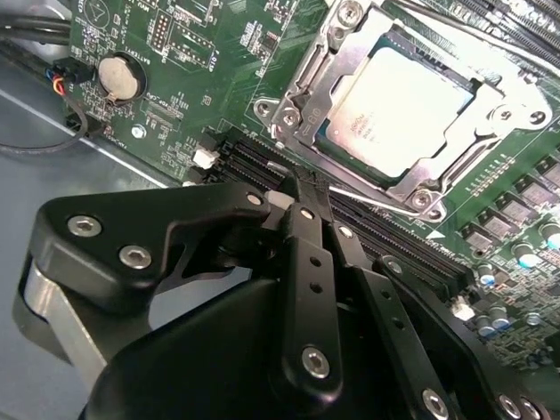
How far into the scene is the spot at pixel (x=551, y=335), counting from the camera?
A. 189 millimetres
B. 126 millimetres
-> A
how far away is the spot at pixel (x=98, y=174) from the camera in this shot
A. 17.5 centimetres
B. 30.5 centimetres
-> A
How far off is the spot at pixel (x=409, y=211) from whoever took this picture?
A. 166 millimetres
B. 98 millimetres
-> A
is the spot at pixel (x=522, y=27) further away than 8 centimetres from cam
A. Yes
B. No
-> A
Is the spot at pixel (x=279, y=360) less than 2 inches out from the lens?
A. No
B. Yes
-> A
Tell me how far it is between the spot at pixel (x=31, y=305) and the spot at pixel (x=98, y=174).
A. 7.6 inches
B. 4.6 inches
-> B
